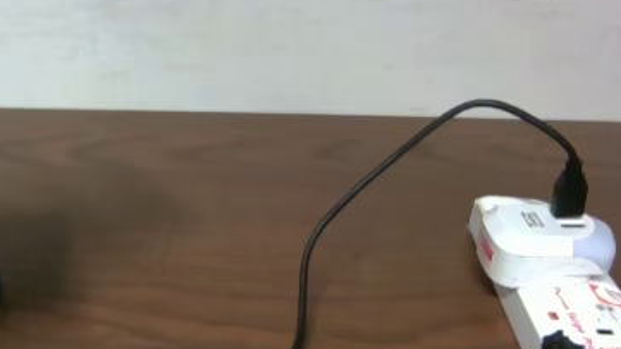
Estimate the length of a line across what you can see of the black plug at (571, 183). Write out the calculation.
Real span ≈ 3.4 cm
Endpoints: (566, 217), (575, 159)
Span in the image = sqrt((575 - 566)^2 + (217 - 159)^2) = 59 px
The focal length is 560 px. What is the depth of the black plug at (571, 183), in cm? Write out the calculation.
Distance from the camera = focal length * real span / span in the image = 560 * 3.4 / 59 = 32.3 cm
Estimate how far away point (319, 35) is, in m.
0.577
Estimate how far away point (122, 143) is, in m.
0.564
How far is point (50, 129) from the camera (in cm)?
59.9
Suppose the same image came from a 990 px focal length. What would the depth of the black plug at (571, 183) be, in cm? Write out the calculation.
Distance from the camera = focal length * real span / span in the image = 990 * 3.4 / 59 = 57.1 cm
